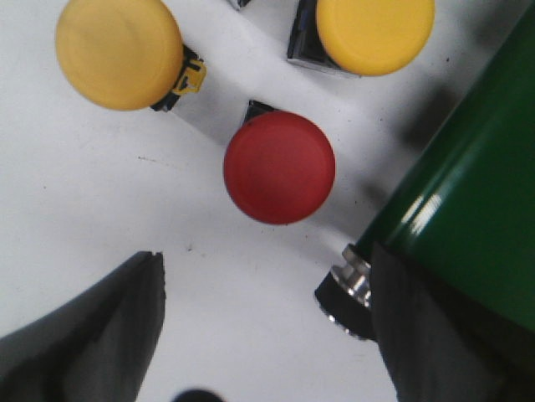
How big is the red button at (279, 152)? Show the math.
Physical size ~ 3.8 cm
Endpoints: (279, 111), (279, 224)
Size in the image = 224 - 111 = 113 px
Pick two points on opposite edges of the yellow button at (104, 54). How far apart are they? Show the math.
Physical size ~ 3.7 cm
Endpoints: (57, 54), (182, 54)
Size in the image = 182 - 57 = 125 px
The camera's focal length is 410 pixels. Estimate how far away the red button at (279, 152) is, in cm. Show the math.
Distance = focal length * physical size / size in the image = 410 * 3.8 / 113 = 13.8 cm
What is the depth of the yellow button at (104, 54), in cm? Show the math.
Distance = focal length * physical size / size in the image = 410 * 3.7 / 125 = 12.1 cm
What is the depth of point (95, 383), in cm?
7.4
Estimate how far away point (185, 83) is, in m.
0.168
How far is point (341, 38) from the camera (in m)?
0.131
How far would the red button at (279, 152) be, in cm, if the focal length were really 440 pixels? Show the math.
Distance = focal length * physical size / size in the image = 440 * 3.8 / 113 = 14.8 cm
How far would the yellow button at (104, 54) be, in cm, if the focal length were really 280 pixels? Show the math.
Distance = focal length * physical size / size in the image = 280 * 3.7 / 125 = 8.3 cm
